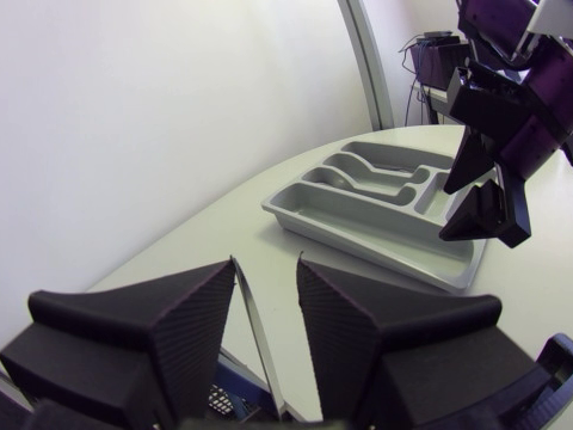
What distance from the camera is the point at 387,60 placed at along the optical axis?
1.083 m

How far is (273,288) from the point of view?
382 millimetres

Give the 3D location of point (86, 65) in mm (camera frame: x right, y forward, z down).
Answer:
(-431, 400, -320)

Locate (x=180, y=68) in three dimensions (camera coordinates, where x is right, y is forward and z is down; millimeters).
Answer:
(-255, 556, -357)

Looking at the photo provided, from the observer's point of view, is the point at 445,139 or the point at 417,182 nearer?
the point at 417,182

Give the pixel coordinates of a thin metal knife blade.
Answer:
(259, 339)

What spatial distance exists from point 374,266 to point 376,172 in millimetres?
230

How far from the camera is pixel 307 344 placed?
0.289 metres

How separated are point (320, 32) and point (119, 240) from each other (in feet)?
3.083

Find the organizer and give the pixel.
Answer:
(371,203)

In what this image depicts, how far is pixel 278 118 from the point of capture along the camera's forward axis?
79.0cm

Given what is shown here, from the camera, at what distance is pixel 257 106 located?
28.76 inches

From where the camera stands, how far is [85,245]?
1.633ft

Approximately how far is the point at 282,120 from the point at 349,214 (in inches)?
18.65

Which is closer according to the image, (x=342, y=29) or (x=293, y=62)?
(x=293, y=62)

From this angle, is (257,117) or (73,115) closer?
(73,115)

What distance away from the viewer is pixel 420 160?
491mm

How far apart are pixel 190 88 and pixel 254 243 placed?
0.417 m

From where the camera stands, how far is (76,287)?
49.4cm
